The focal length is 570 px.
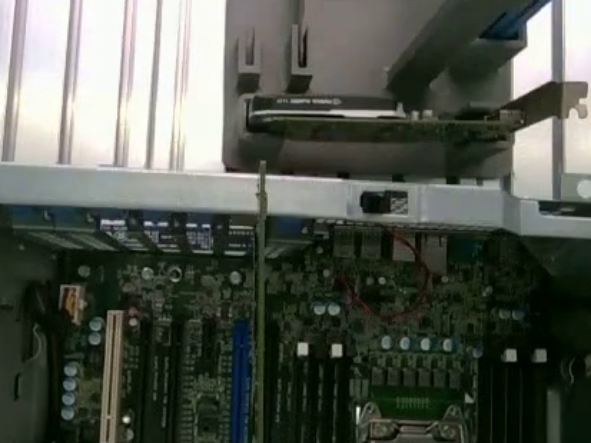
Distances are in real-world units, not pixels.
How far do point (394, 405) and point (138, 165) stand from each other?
0.239m

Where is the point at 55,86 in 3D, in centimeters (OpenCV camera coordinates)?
(-17.1, -9.7, 39.1)

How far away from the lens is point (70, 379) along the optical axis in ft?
1.109

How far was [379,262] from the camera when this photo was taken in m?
0.385

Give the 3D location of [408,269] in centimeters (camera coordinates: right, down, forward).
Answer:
(7.5, 3.3, 38.9)

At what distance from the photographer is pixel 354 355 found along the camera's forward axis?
35.5cm

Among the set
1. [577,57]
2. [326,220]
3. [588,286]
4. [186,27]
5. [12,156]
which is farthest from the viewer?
[577,57]

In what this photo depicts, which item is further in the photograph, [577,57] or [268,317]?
[577,57]

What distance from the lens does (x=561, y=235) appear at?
262mm

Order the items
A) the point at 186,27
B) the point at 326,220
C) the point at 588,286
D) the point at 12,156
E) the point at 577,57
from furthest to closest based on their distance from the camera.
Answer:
the point at 577,57, the point at 186,27, the point at 12,156, the point at 588,286, the point at 326,220

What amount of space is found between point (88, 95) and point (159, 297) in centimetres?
15.5

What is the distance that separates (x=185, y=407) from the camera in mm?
354

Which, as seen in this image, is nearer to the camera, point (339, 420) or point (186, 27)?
point (339, 420)

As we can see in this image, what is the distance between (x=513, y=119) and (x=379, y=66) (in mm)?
112

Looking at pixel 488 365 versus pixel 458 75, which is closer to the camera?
pixel 488 365

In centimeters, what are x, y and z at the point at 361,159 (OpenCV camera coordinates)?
(4.6, -4.4, 41.3)

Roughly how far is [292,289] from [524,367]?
0.163 meters

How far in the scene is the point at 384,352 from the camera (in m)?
0.378

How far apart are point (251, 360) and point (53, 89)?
236 mm

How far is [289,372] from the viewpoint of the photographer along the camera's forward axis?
14.42 inches

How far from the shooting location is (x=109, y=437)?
0.331 m

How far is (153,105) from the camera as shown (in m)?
0.399

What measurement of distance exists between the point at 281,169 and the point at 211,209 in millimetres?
185
